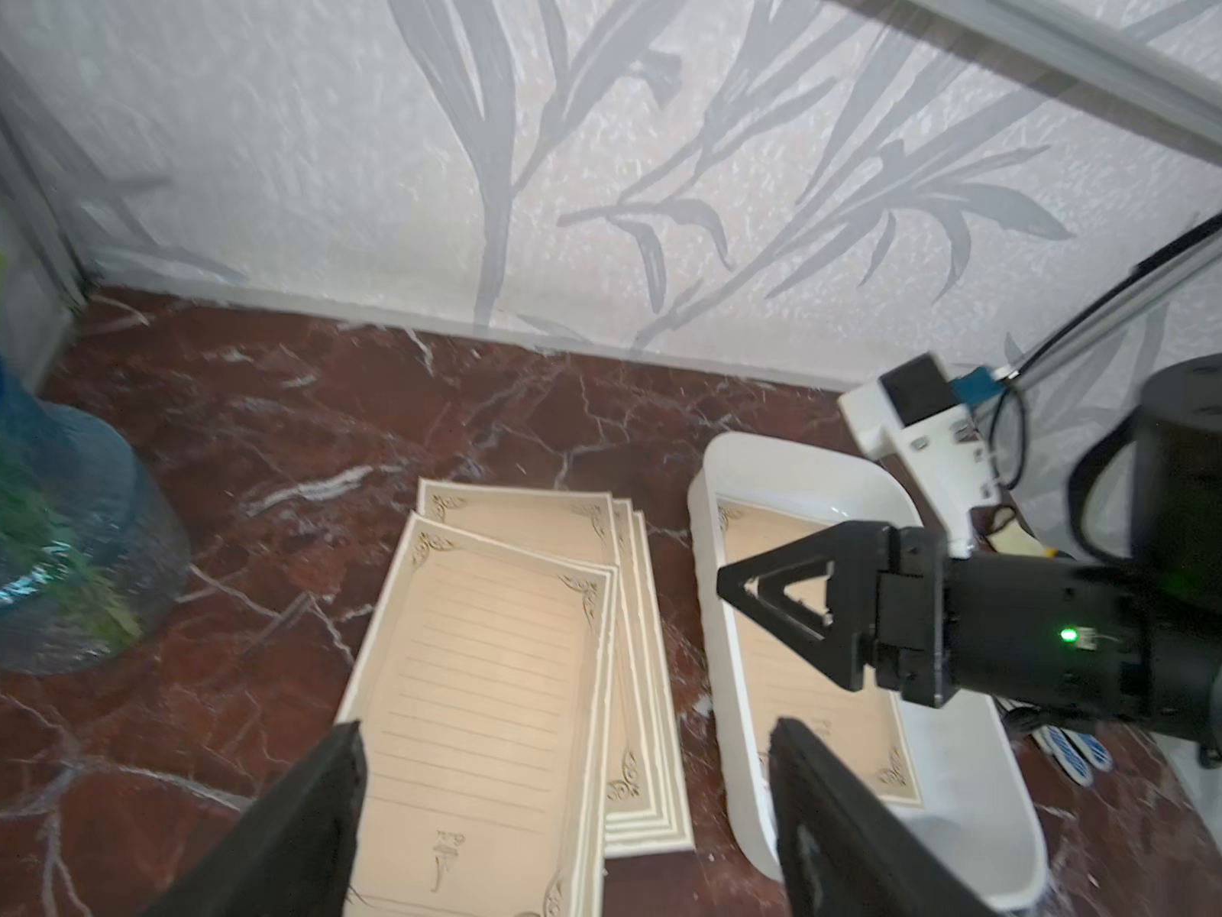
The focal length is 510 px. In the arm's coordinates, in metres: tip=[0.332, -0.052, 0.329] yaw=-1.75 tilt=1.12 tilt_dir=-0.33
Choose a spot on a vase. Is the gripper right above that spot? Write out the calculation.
Vase: at (12, 542)
Spot straight below the gripper: (426, 823)
Offset right in the image ≈ -0.219 m
Offset up in the image ≈ 0.098 m
Image right, in the arm's axes = (cos(yaw), sin(yaw)) = (cos(-1.75), sin(-1.75)) = (-0.178, -0.984)
Image up, in the arm's axes = (-sin(yaw), cos(yaw)) = (0.984, -0.178)
Move = offset right × image right + offset up × image up = -0.219 × (-0.178, -0.984) + 0.098 × (0.984, -0.178) = (0.135, 0.198) m
Target = tip + move = (0.332, -0.052) + (0.135, 0.198) = (0.467, 0.146) m
Length of the move = √(0.135² + 0.198²) = 0.240 m
Lined up (within 0.02 m)? 0.240 ≥ 0.02, so no
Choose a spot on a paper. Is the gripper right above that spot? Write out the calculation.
Paper: at (480, 679)
Spot straight below the gripper: (426, 823)
Offset right in the image ≈ 0.028 m
Offset up in the image ≈ 0.086 m
Image right, in the arm's axes = (cos(yaw), sin(yaw)) = (cos(-1.75), sin(-1.75)) = (-0.178, -0.984)
Image up, in the arm's axes = (-sin(yaw), cos(yaw)) = (0.984, -0.178)
Move = offset right × image right + offset up × image up = 0.028 × (-0.178, -0.984) + 0.086 × (0.984, -0.178) = (0.080, -0.043) m
Target = tip + move = (0.332, -0.052) + (0.080, -0.043) = (0.412, -0.095) m
Length of the move = √(0.080² + (-0.043)²) = 0.091 m
Lined up (within 0.02 m)? 0.091 ≥ 0.02, so no
